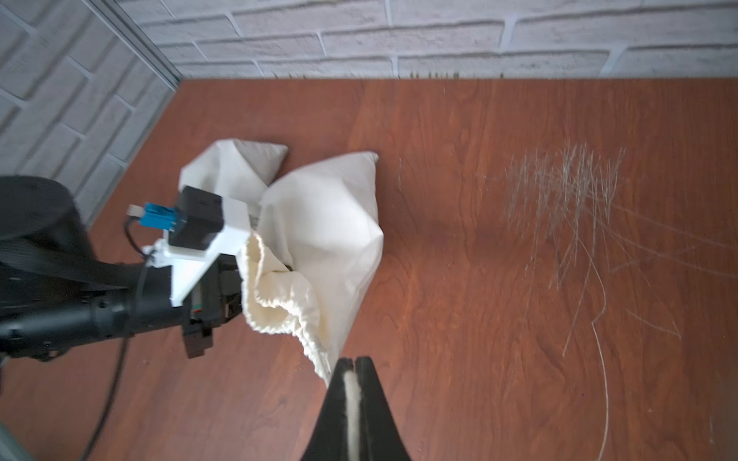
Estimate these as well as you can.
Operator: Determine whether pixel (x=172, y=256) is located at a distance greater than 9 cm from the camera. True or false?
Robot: True.
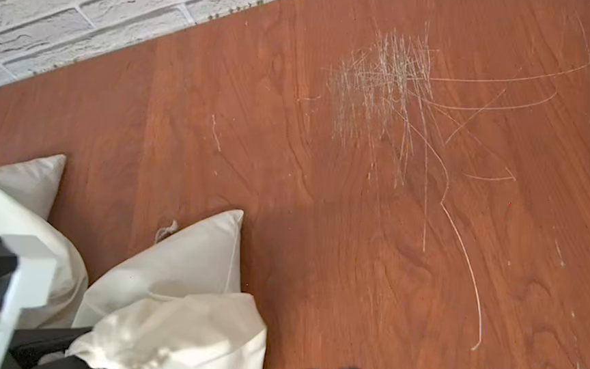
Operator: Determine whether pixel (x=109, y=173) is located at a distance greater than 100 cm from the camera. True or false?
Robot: False.
